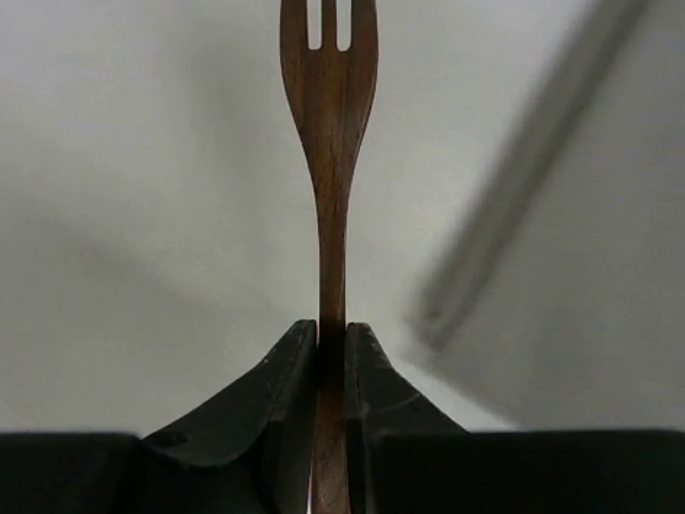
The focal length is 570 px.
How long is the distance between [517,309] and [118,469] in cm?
20.2

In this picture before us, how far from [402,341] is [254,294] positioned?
5.9cm

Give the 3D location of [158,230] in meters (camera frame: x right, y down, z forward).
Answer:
(-0.067, -0.010, 0.211)

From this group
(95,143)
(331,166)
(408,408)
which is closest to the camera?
(408,408)

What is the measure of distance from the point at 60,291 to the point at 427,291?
0.136 meters

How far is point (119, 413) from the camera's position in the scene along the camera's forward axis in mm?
212

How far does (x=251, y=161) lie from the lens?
0.212 m

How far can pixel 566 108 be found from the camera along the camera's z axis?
0.214m

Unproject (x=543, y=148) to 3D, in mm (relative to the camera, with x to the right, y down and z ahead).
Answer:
(77, -41, 216)

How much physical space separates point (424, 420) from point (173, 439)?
0.035 meters

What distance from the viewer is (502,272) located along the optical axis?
217 millimetres

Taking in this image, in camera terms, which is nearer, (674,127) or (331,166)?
(331,166)

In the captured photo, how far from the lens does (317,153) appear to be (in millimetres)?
137

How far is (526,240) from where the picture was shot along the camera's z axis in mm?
217

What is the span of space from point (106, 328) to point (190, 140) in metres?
0.076

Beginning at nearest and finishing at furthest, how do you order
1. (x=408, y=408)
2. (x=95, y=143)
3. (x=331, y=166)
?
1. (x=408, y=408)
2. (x=331, y=166)
3. (x=95, y=143)

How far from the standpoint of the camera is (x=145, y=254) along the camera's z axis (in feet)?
0.694

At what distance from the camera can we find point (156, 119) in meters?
0.210

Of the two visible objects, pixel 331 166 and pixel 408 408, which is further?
pixel 331 166

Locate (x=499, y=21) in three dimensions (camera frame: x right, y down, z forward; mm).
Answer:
(60, -89, 214)

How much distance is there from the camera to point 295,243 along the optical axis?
0.702 feet

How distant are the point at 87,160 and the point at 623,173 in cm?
20.1

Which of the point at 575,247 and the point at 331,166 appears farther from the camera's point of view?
the point at 575,247
